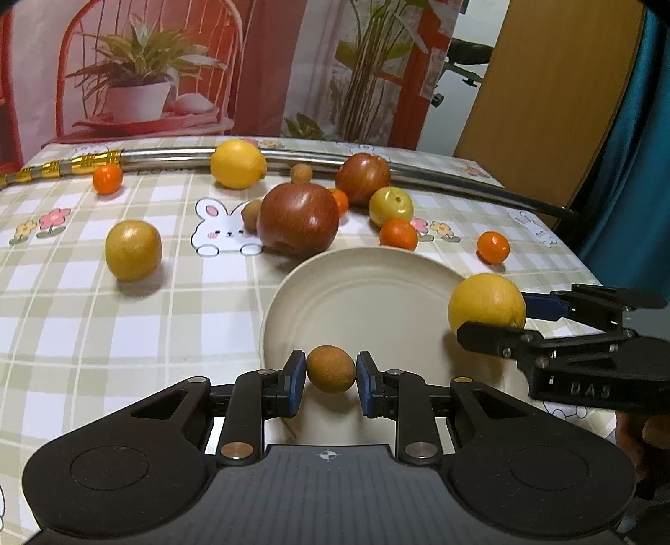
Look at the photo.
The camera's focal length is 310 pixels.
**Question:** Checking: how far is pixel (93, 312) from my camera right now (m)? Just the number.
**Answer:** 0.176

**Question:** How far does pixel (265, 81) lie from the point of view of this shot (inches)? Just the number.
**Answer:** 22.0

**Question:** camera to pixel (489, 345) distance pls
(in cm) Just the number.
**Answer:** 16.4

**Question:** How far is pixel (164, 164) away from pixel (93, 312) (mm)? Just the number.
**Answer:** 218

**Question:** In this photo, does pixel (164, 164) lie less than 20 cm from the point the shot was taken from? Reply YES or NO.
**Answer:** NO

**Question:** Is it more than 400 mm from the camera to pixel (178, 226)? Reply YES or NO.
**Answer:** NO

